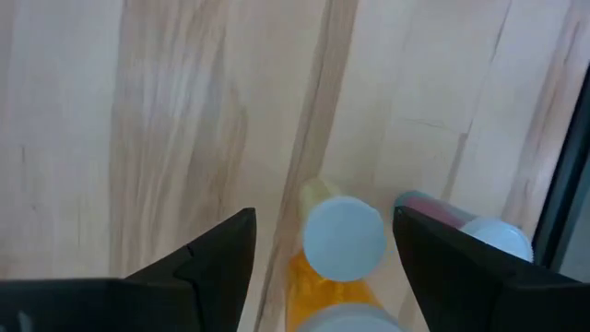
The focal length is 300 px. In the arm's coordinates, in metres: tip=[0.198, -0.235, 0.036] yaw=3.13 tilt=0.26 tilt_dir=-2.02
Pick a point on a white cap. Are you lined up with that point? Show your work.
White cap: at (345, 241)
Spot straight below the gripper: (325, 221)
Error right in the image ≈ 0.002 m
Error up in the image ≈ -0.001 m
Image right, in the arm's axes = (cos(yaw), sin(yaw)) = (cos(3.13), sin(3.13)) = (-1.000, 0.012)
Image up, in the arm's axes = (-sin(yaw), cos(yaw)) = (-0.012, -1.000)
Move = error right × image right + error up × image up = 0.002 × (-1.000, 0.012) + (-0.001) × (-0.012, -1.000) = (-0.002, 0.001) m
Goal = tip + move = (0.198, -0.235) + (-0.002, 0.001) = (0.196, -0.234) m
Distance to move = √((-0.002)² + 0.001²) = 0.002 m
Lined up (within 0.02 m)? 0.002 < 0.02, so yes
